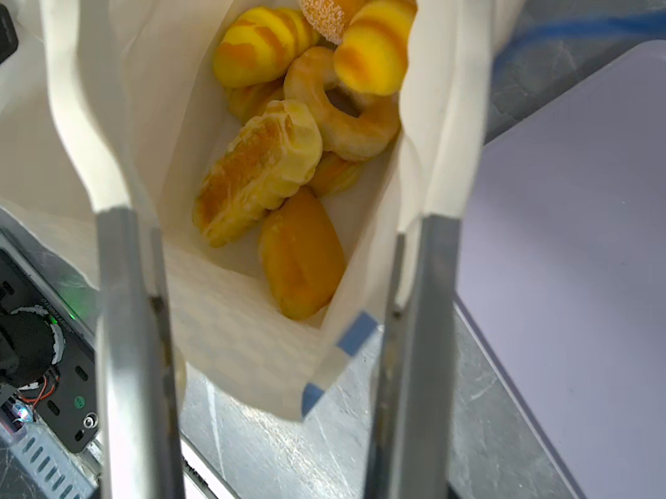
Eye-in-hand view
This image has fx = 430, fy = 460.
<question>To group a napkin with the lilac tray seen at x=655, y=278, which side of the photo, right or left, should it be placed on?</question>
<answer>Right.</answer>
<question>Which of the orange bread seen at x=264, y=39 or the ridged yellow-orange fake bread seen at x=273, y=153 has the larger y coordinate if y increases downward in the image?</question>
<answer>The ridged yellow-orange fake bread.</answer>
